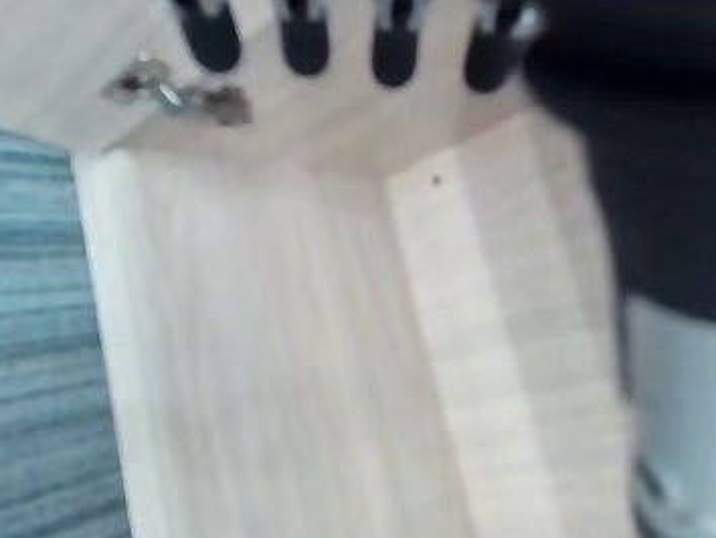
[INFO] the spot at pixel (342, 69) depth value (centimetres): 46.5
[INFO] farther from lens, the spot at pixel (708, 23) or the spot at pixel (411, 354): spot at pixel (411, 354)
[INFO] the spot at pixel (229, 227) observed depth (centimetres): 56.6
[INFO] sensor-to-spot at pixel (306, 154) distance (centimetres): 62.3
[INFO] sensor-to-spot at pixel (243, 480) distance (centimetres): 51.6
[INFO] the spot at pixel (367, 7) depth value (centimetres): 38.8
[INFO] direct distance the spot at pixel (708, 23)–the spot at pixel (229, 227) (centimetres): 54.4
